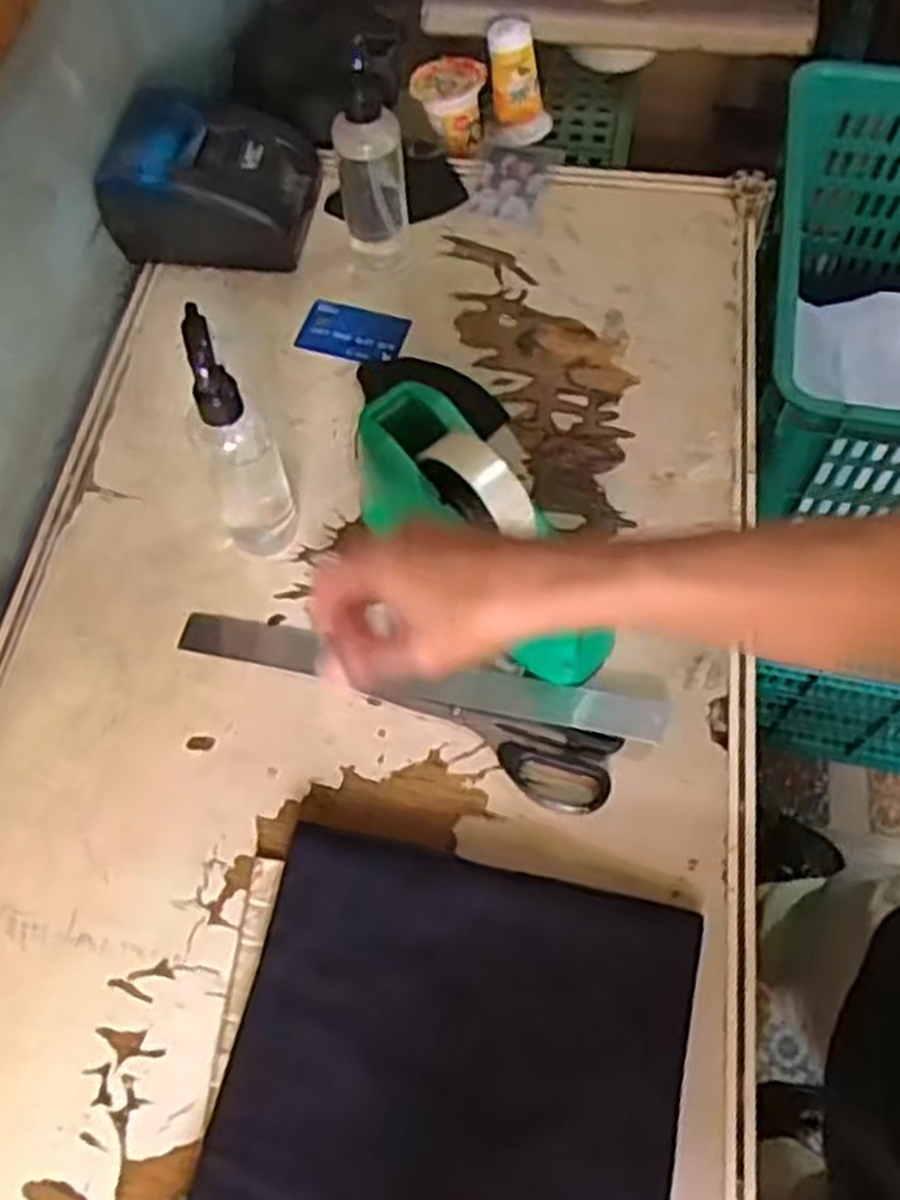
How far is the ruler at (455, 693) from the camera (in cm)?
61.4
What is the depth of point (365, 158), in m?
0.698
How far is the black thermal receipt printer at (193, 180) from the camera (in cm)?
77.9
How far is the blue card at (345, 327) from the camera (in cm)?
75.9
